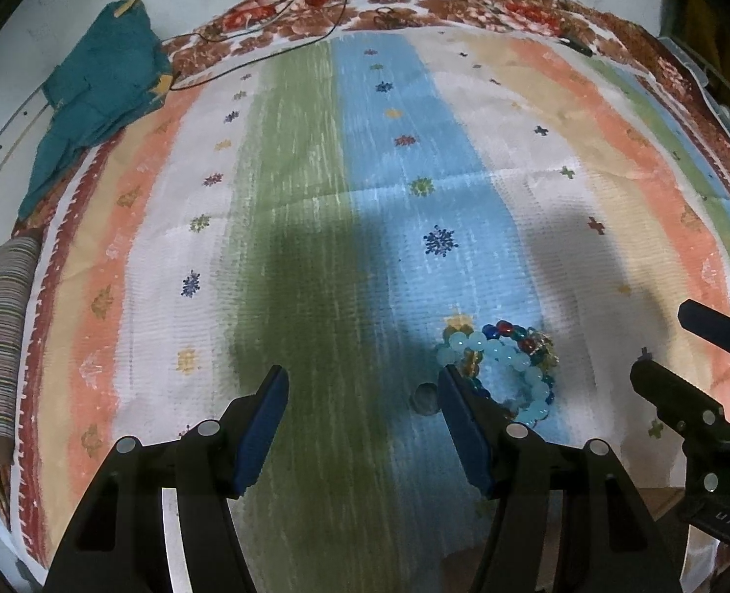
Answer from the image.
the striped cloth seen at (307, 194) depth estimate = 9 in
the spot at pixel (436, 393) depth estimate = 6 in
the spot at pixel (531, 351) depth estimate = 7 in
the spot at pixel (282, 436) depth estimate = 6 in
the spot at pixel (347, 494) depth estimate = 6 in
